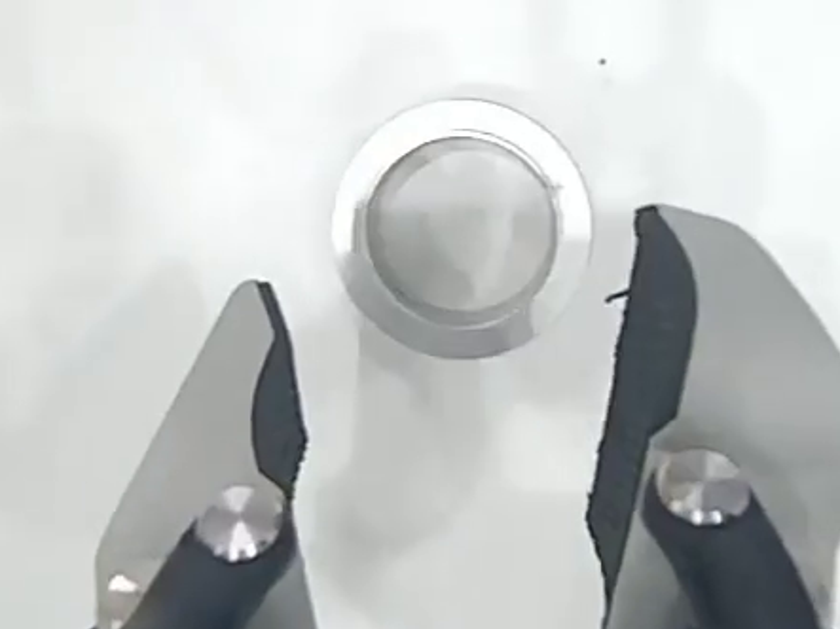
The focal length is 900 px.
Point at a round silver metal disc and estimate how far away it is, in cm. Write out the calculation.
Location: (463, 222)
Edges: (369, 319), (551, 137)
Apparent span = √((551 - 369)² + (319 - 137)²) = 257 px
Real span ≈ 4.8 cm
Depth = focal length × real span / apparent span = 900 × 4.8 / 257 = 16.8 cm
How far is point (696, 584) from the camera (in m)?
0.08
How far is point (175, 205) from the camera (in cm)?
18.2
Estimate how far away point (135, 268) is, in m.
0.18
